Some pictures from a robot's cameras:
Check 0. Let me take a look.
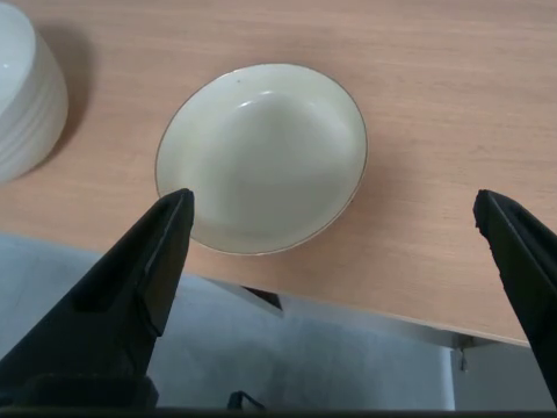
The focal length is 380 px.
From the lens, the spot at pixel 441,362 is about 82.8 cm away.
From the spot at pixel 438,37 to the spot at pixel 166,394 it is 98.5 cm.
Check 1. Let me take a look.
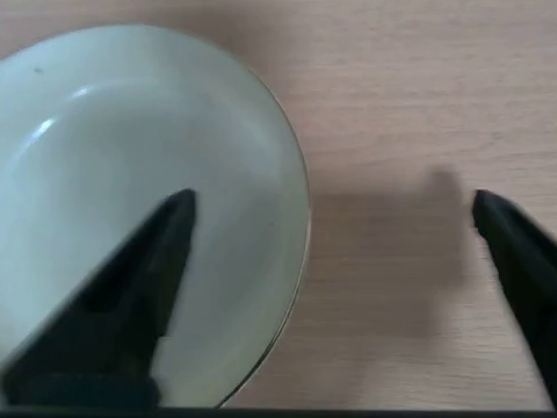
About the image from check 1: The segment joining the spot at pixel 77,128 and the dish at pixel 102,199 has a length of 3.2 cm.
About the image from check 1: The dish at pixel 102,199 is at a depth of 16.1 cm.
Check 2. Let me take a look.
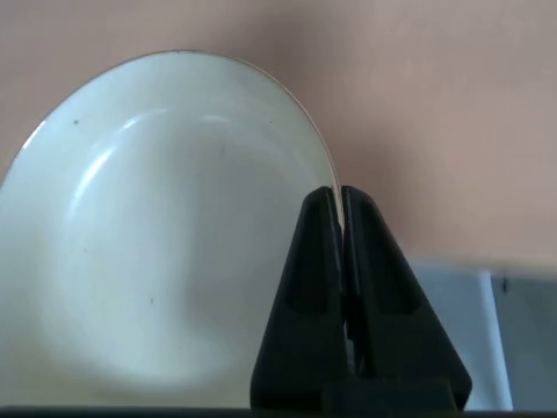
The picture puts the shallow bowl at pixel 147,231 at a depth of 16.7 cm.
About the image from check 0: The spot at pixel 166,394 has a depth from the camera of 95.9 cm.
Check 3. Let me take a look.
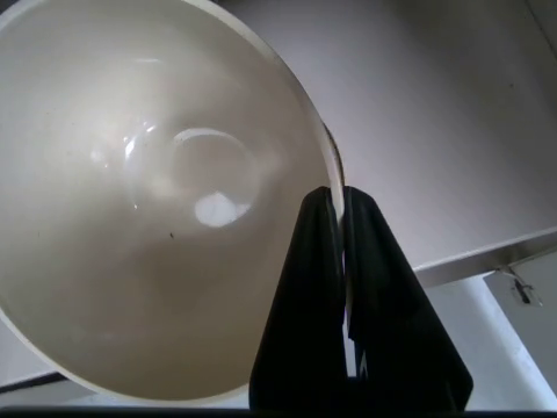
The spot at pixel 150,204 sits 19.4 cm from the camera.
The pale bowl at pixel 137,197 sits 19.4 cm from the camera.
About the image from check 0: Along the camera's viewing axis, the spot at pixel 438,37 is 26.1 cm out.
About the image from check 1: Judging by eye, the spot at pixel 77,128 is 16.5 cm from the camera.
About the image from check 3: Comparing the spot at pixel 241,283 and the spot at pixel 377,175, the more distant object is the spot at pixel 377,175.
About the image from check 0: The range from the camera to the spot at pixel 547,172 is 20.8 cm.
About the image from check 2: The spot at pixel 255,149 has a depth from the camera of 15.5 cm.
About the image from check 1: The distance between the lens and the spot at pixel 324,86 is 15.3 cm.
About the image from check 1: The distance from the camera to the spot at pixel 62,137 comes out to 16.5 cm.
